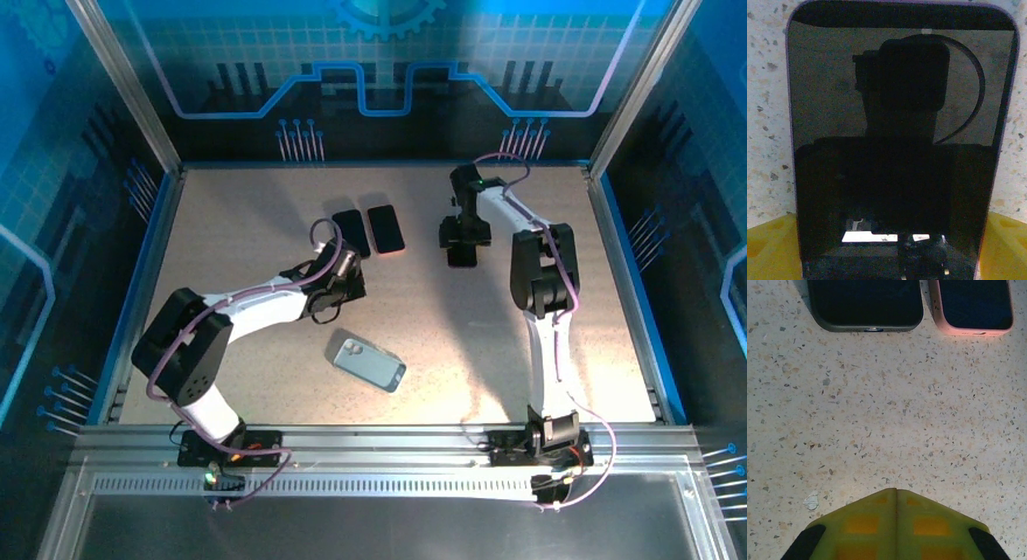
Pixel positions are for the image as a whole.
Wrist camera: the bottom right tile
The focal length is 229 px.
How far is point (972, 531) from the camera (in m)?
0.061
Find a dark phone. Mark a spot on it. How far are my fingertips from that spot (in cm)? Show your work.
Where the fingertips would meet: at (896, 502), depth ≈ 9.3 cm
Dark phone: at (864, 302), depth ≈ 14.3 cm
Ahead = object depth − fingertip depth = 14.3 − 9.3 = 5.0 cm
Right of the fingertips ≈ -2.0 cm
Down from the fingertips ≈ -10.8 cm
Total distance = √(ahead² + right² + down²) = √(5.0² + (-2.0)² + (-10.8)²) = 12.1 cm
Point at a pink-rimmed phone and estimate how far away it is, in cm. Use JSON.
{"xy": [975, 302], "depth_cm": 17.6}
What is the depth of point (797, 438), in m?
0.131
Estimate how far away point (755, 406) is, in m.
0.125
